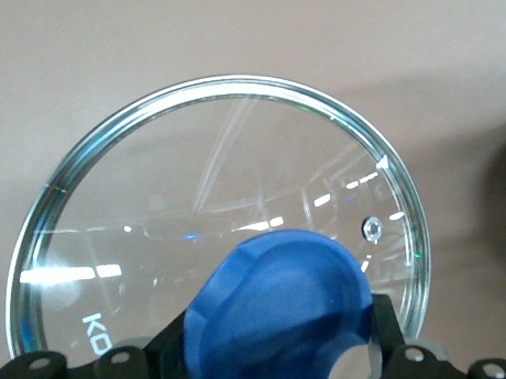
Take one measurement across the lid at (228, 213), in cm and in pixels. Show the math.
Actual size ≈ 17.5 cm
Edge pixels: (21, 231), (418, 198)
Apparent size = √((418 − 21)² + (231 − 198)²) = 398 px
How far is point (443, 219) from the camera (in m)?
0.386
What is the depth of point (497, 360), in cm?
11.0
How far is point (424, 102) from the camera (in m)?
0.374
